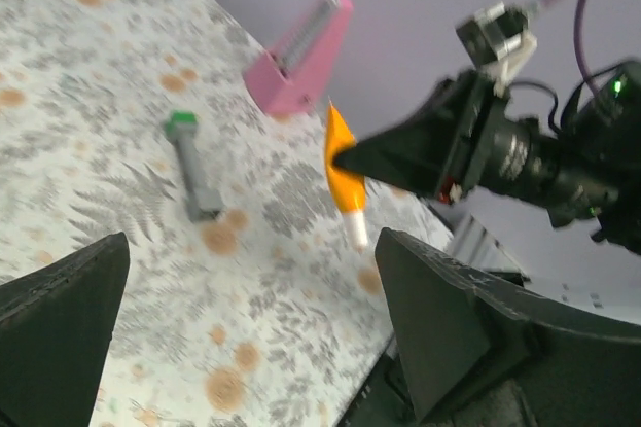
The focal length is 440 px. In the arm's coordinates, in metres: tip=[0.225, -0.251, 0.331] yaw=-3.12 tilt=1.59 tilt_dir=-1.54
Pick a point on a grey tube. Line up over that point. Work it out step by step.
Grey tube: at (190, 165)
Spot straight below the gripper: below the picture
Gap right in the picture ≈ 0.040 m
Gap up in the picture ≈ 0.304 m
Picture right, in the arm's axes = (cos(yaw), sin(yaw)) = (cos(-3.12), sin(-3.12)) = (-1.000, -0.022)
Picture up, in the arm's axes = (-sin(yaw), cos(yaw)) = (0.022, -1.000)
Move = gap right * picture right + gap up * picture up = 0.040 * (-1.000, -0.022) + 0.304 * (0.022, -1.000) = (-0.033, -0.305) m
Goal = tip + move = (0.225, -0.251) + (-0.033, -0.305) = (0.192, -0.556) m
Distance to move = sqrt((-0.033)^2 + (-0.305)^2) = 0.307 m
Lined up already (within 0.02 m)? 0.307 >= 0.02, so no
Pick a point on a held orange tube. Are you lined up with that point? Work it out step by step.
Held orange tube: at (344, 175)
Spot straight below the gripper: below the picture
Gap right in the picture ≈ 0.115 m
Gap up in the picture ≈ 0.149 m
Picture right, in the arm's axes = (cos(yaw), sin(yaw)) = (cos(-3.12), sin(-3.12)) = (-1.000, -0.022)
Picture up, in the arm's axes = (-sin(yaw), cos(yaw)) = (0.022, -1.000)
Move = gap right * picture right + gap up * picture up = 0.115 * (-1.000, -0.022) + 0.149 * (0.022, -1.000) = (-0.112, -0.152) m
Goal = tip + move = (0.225, -0.251) + (-0.112, -0.152) = (0.113, -0.403) m
Distance to move = sqrt((-0.112)^2 + (-0.152)^2) = 0.189 m
Lined up (within 0.02 m)? 0.189 >= 0.02, so no
